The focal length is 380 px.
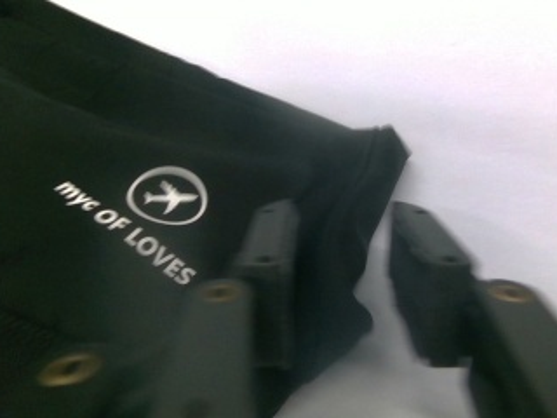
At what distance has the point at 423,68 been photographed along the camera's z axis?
15.5 cm

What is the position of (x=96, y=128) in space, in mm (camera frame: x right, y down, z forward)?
(-76, -34, 164)

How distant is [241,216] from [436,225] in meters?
0.058

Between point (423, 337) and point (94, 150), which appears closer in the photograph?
point (423, 337)

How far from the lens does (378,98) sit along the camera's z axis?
0.151 m

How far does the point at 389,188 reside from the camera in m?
0.110

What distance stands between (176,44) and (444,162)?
0.140 m

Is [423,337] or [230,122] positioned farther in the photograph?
[230,122]

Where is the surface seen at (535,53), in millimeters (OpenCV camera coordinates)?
(107, -65, 149)

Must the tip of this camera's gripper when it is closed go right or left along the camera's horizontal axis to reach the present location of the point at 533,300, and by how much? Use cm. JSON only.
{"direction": "right", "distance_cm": 2.9}

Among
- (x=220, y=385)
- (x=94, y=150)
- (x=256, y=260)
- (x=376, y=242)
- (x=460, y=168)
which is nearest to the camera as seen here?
(x=220, y=385)

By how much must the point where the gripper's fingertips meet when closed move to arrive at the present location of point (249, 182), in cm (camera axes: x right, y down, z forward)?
(-2.7, -1.5, 1.5)

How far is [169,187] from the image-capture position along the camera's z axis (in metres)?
0.131

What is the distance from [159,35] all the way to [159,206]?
4.51 inches

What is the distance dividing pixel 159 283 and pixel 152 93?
0.326ft

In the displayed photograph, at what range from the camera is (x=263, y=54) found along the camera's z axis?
176 mm

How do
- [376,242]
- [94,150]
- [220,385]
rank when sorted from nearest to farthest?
[220,385]
[376,242]
[94,150]

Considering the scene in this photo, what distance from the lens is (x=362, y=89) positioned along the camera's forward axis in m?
0.155

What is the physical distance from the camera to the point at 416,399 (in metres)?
0.098

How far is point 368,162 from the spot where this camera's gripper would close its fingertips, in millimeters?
24

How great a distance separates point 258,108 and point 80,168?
0.234ft

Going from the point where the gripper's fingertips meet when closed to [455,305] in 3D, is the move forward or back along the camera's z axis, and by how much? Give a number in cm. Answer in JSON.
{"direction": "back", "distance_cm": 4.2}

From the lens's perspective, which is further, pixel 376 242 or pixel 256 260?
pixel 376 242

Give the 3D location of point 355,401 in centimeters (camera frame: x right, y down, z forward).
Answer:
(2.1, 5.2, 10.1)

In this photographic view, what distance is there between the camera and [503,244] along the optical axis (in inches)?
4.47

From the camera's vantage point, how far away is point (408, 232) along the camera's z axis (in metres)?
0.082

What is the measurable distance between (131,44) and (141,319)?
0.141 metres
